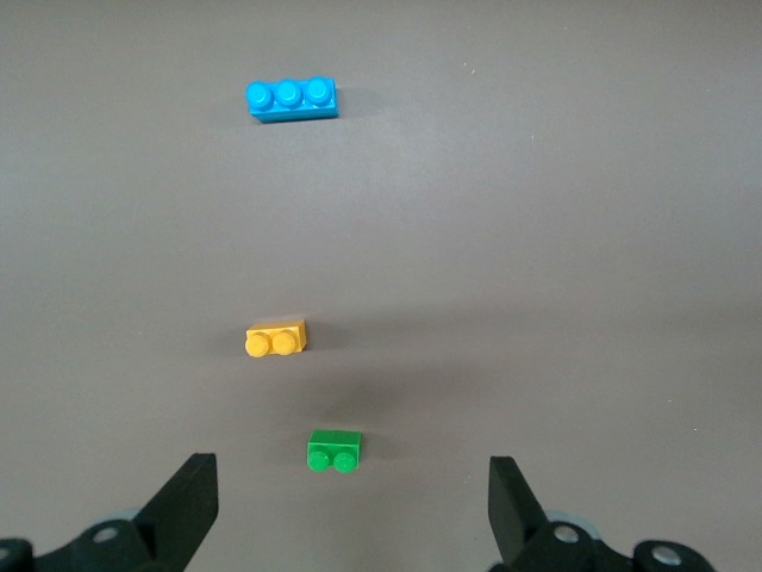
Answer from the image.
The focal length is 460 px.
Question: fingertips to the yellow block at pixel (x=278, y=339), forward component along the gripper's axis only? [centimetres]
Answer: 37 cm

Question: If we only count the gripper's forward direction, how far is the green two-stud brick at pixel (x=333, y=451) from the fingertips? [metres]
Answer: 0.39 m

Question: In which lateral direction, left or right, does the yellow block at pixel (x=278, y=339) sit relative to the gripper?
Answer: left

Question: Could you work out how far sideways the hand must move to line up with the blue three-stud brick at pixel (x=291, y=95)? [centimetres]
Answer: left: 9 cm

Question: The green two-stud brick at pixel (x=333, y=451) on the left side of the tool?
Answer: yes

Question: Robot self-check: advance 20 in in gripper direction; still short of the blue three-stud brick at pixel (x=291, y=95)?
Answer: no

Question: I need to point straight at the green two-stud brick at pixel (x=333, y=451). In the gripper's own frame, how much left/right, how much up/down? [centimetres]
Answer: left: 5 cm, then down: 17 cm

